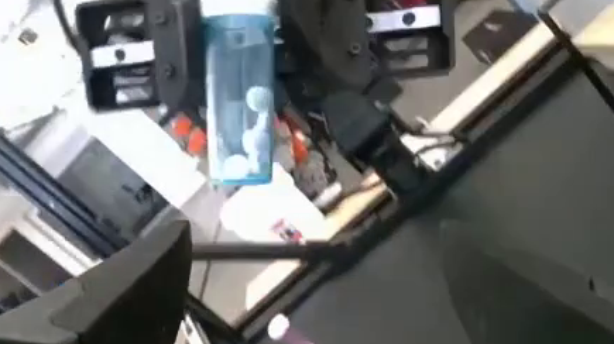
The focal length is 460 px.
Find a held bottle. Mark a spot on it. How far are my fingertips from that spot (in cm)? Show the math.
Where the fingertips would meet: pixel (314, 236), depth ≈ 10.9 cm
Held bottle: pixel (242, 93), depth ≈ 15.0 cm
Ahead = object depth − fingertip depth = 15.0 − 10.9 = 4.1 cm
Right of the fingertips ≈ -2.0 cm
Down from the fingertips ≈ -4.0 cm
Total distance = √(ahead² + right² + down²) = √(4.1² + (-2.0)² + (-4.0)²) = 6.1 cm
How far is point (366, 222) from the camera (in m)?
0.648
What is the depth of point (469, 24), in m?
3.389
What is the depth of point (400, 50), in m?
0.232
